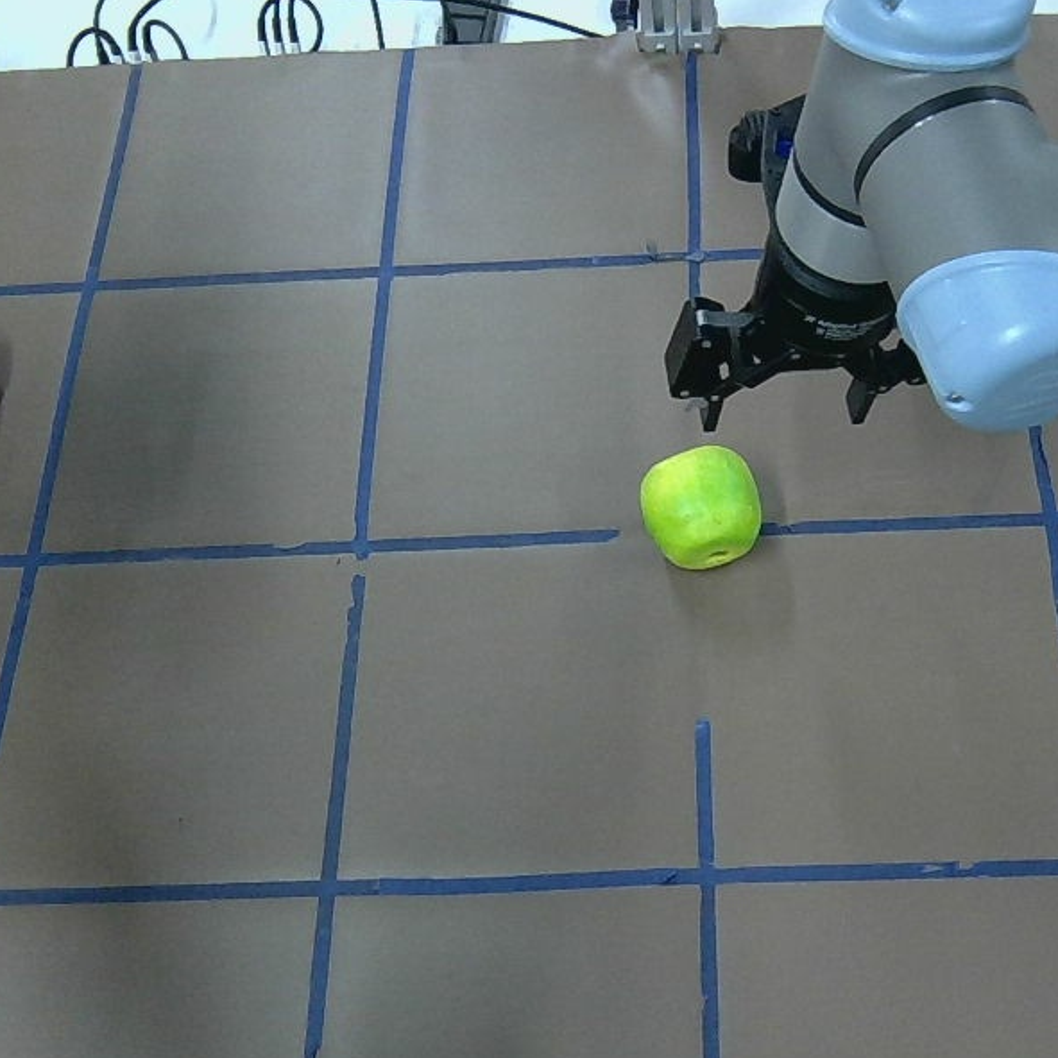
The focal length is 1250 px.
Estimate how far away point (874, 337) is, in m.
0.637
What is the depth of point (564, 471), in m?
0.910
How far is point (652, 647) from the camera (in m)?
0.853
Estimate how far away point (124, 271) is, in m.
1.004
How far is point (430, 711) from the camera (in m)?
0.838
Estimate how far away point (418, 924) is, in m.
0.779
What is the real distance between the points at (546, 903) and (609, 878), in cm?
4.2
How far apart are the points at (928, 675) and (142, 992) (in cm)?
53.6
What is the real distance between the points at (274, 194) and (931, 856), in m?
0.736
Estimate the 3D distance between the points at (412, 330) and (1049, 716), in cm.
55.2
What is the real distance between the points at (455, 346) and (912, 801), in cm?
47.6
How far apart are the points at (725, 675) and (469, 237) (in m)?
0.421
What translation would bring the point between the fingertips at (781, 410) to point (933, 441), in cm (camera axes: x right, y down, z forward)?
12.2, 0.6, 14.3
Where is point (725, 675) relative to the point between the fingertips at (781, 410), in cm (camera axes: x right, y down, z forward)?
-3.0, 16.9, 7.9
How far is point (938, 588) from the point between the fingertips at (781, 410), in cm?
19.0
